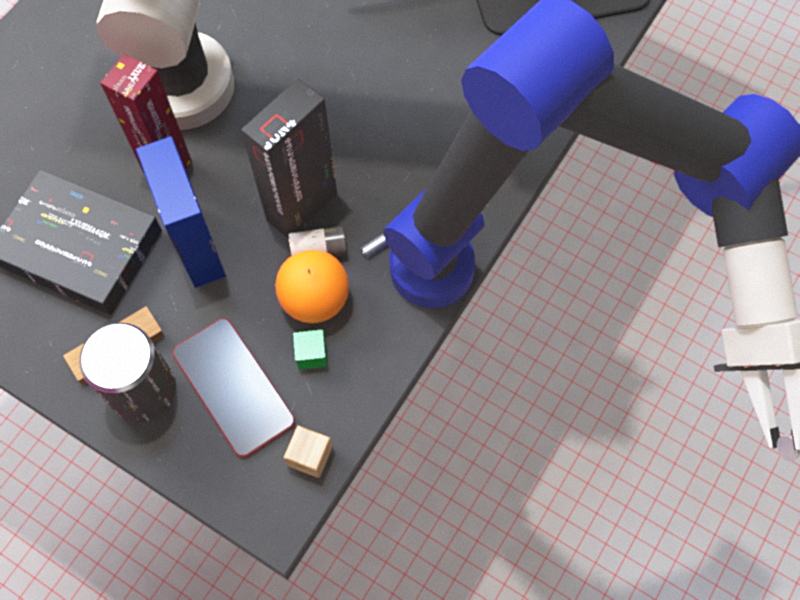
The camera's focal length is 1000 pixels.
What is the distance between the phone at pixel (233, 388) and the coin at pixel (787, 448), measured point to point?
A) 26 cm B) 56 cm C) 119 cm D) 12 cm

B)

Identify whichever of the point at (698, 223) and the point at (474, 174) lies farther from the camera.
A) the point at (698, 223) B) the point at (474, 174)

A)

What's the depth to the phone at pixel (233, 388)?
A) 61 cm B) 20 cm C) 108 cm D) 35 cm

C)

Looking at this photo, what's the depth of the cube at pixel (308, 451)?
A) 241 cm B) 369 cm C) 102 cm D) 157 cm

C)

